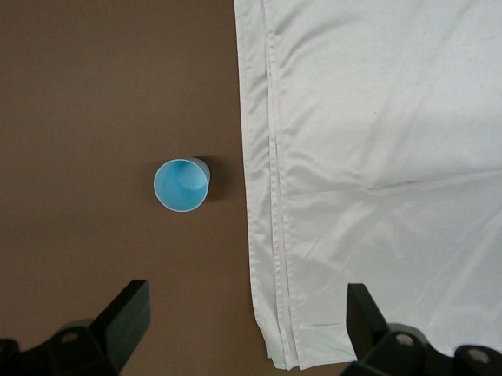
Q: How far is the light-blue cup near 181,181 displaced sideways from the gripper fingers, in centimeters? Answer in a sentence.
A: Laterally, the light-blue cup near 181,181 lies away from the gripper tips by 13.6 cm to the left.
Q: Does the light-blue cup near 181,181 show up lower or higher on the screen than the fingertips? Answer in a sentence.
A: In the photo, the light-blue cup near 181,181 appears higher than the fingertips.
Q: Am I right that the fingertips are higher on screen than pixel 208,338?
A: Yes.
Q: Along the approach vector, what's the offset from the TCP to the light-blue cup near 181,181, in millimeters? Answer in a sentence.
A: The remaining forward travel before the fingers are even with the light-blue cup near 181,181 is 393 mm.
